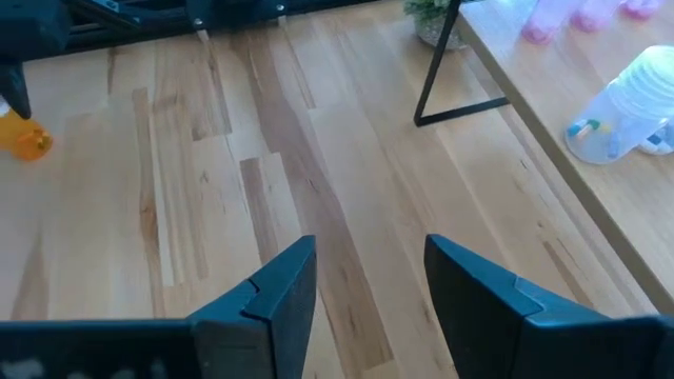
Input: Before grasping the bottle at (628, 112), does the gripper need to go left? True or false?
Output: False.
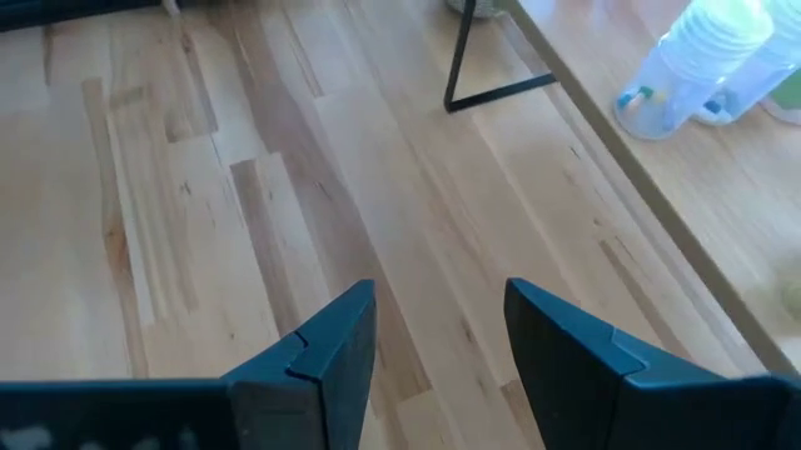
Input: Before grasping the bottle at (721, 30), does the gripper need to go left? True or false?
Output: False.
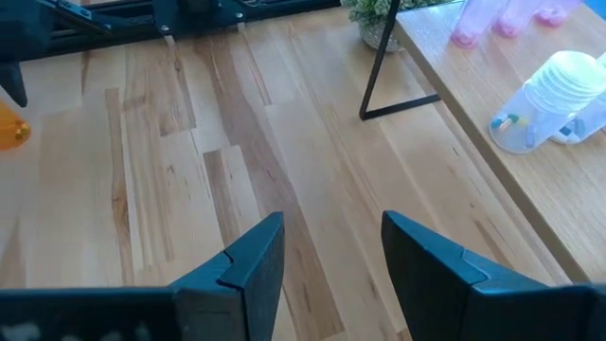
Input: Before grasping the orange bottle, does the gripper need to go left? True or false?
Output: True.
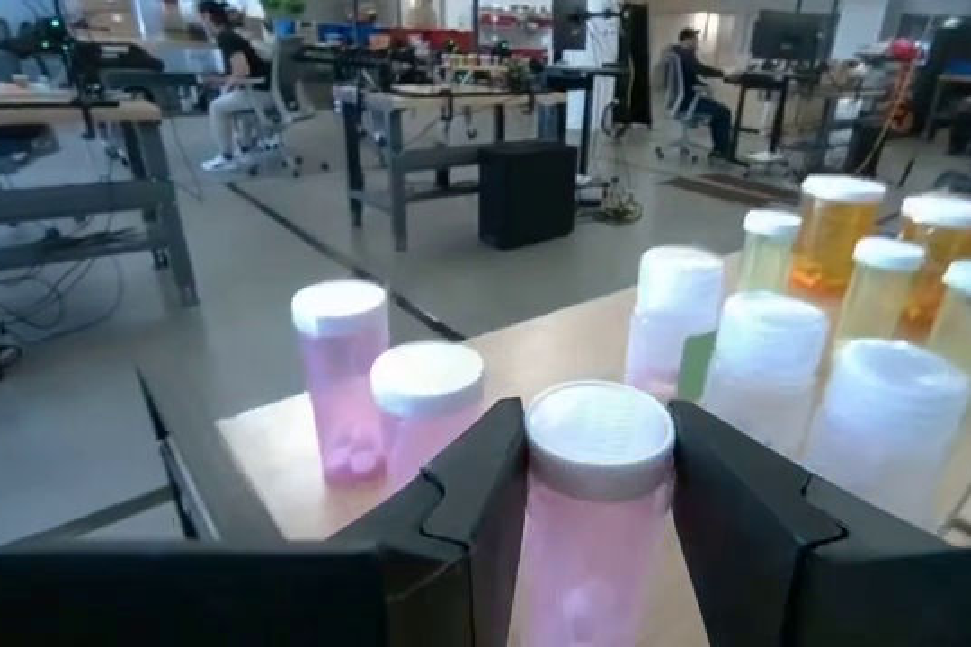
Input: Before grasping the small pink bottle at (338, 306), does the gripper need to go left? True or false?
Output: True.
